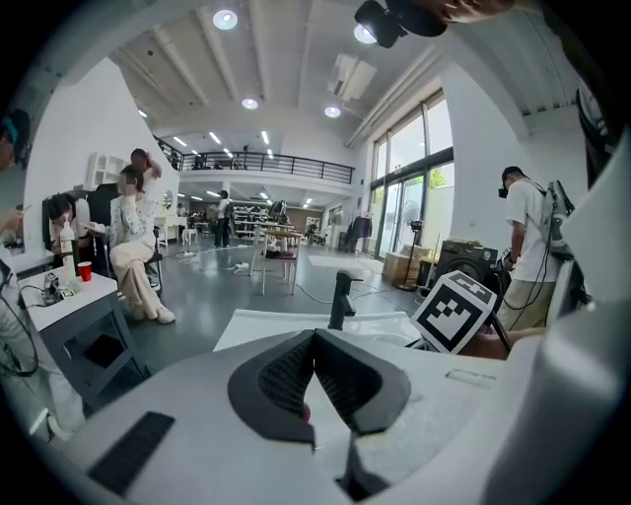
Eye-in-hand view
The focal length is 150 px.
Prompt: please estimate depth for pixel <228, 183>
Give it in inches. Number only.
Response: 186.1

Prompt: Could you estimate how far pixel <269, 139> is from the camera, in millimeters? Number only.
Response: 5050

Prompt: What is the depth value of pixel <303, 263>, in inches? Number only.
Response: 116.3

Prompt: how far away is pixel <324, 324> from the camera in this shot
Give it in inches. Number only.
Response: 16.9

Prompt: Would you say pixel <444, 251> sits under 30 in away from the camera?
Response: no

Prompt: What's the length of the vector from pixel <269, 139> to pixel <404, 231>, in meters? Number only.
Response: 5.967

